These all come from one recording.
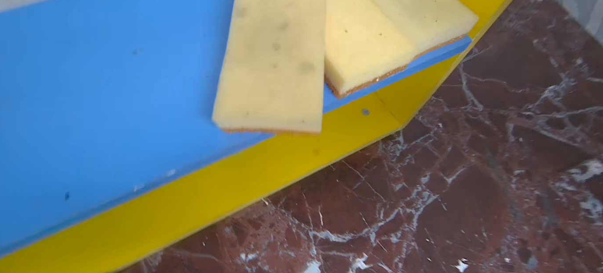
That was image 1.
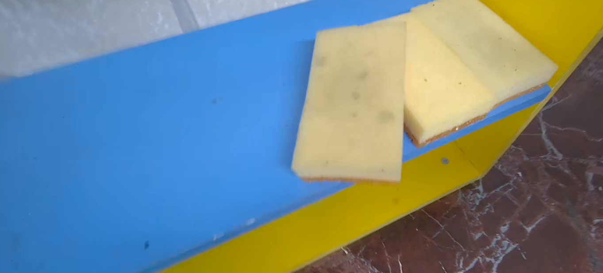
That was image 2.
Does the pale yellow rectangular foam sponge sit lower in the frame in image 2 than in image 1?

Yes.

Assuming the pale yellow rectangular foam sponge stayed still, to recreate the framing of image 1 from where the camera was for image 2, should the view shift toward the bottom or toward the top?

Toward the bottom.

